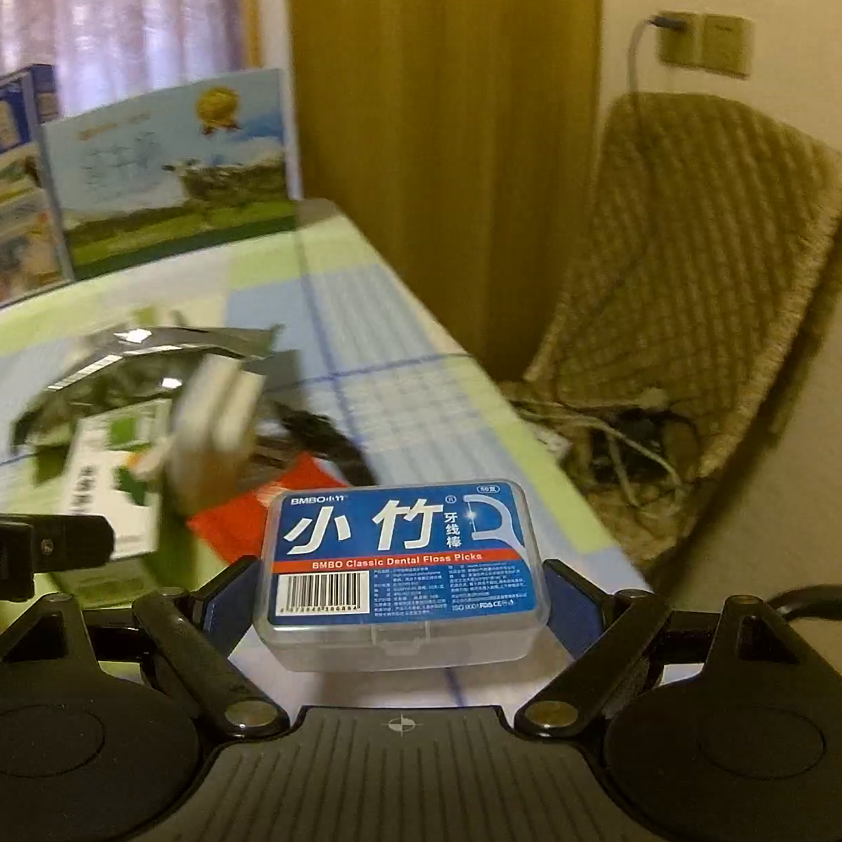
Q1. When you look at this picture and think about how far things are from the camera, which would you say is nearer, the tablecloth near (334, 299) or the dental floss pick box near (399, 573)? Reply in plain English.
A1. Of the tablecloth near (334, 299) and the dental floss pick box near (399, 573), nearest the camera position is the dental floss pick box.

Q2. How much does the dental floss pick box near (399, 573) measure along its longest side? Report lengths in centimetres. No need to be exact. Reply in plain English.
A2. The physical length of the dental floss pick box near (399, 573) comes to roughly 7 centimetres.

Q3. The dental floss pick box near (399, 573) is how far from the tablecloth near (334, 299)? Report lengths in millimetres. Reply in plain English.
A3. A string stretched from the tablecloth near (334, 299) to the dental floss pick box near (399, 573) would measure 336 millimetres.

